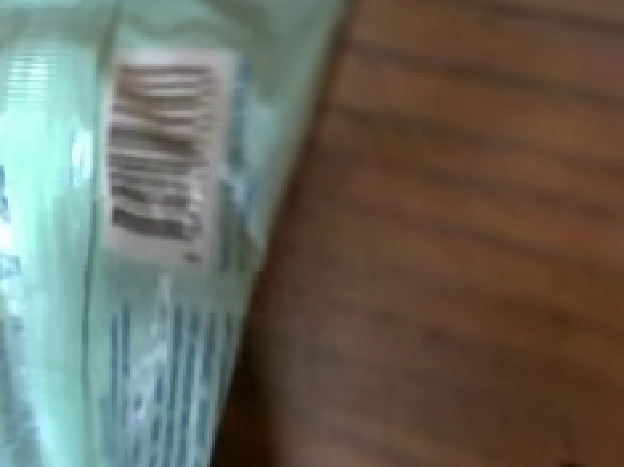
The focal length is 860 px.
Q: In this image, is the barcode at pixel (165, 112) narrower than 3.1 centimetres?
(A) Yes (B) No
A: (A)
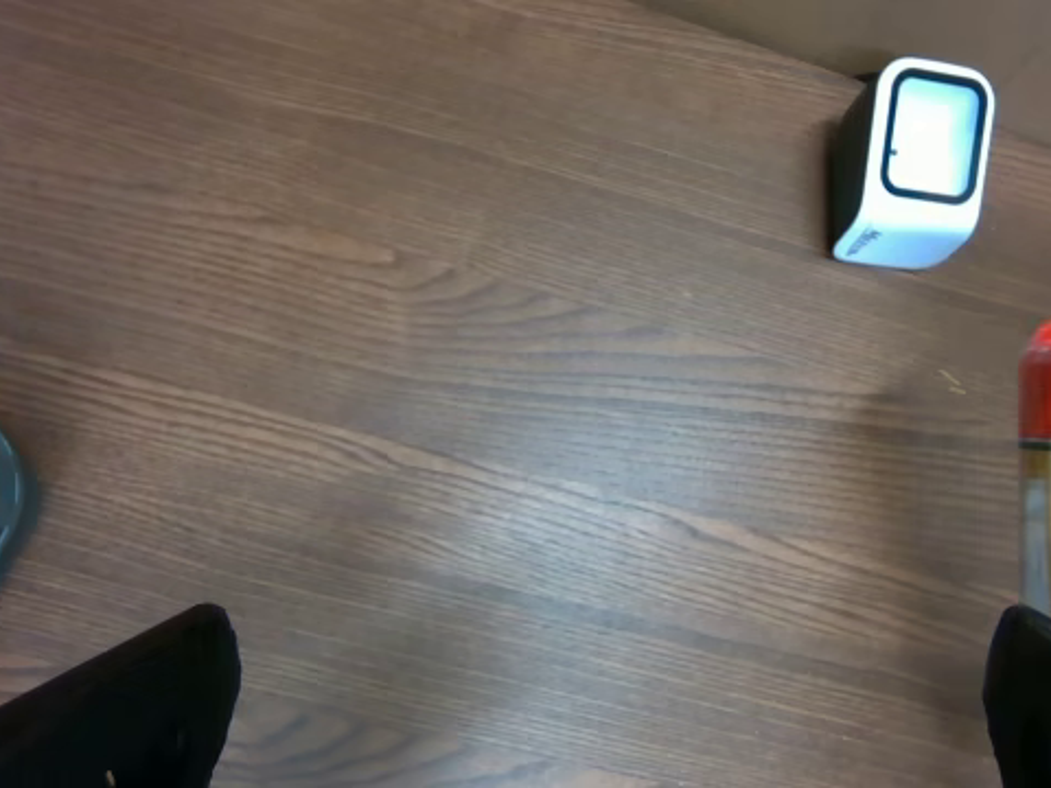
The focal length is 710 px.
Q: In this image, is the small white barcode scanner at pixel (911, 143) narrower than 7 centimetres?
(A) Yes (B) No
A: (B)
